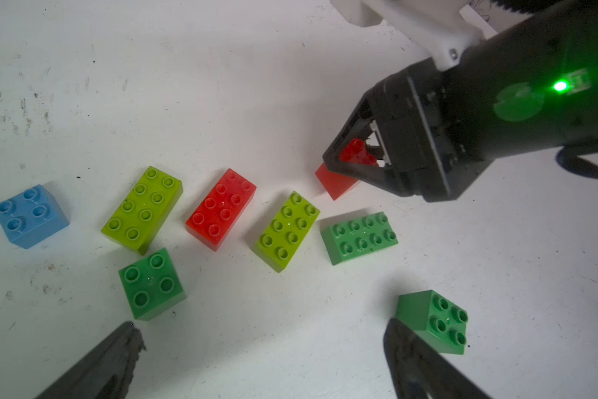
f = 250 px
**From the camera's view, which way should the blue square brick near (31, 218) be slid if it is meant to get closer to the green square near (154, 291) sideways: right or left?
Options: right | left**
right

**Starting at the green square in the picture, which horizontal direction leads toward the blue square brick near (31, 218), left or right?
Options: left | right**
left

